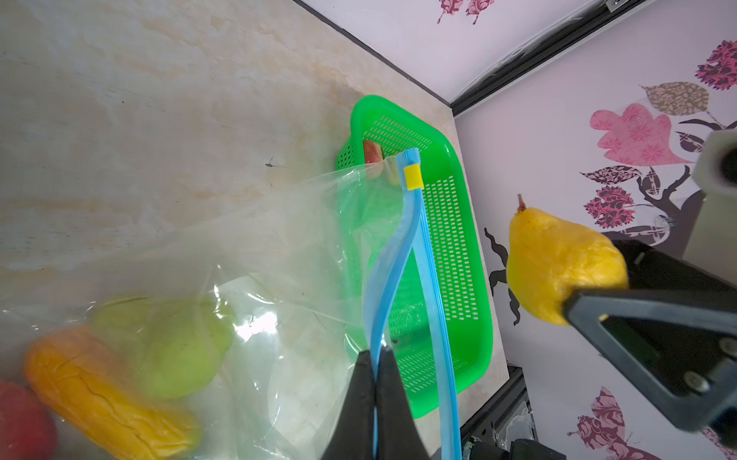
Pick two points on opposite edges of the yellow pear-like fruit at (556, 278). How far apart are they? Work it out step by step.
Actual span: about 5.4 cm
Edges: (538, 318), (581, 225)
Span in pixels = sqrt((581 - 538)^2 + (318 - 225)^2) = 102 px
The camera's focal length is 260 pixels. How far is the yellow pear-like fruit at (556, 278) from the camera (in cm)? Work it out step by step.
Depth = focal length * actual span / span in pixels = 260 * 5.4 / 102 = 13.8 cm
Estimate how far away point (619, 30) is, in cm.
56.1
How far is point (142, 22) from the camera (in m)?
0.269
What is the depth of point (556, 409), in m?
0.613
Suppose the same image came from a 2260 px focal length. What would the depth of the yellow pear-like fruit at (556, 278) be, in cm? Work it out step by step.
Depth = focal length * actual span / span in pixels = 2260 * 5.4 / 102 = 119.6 cm
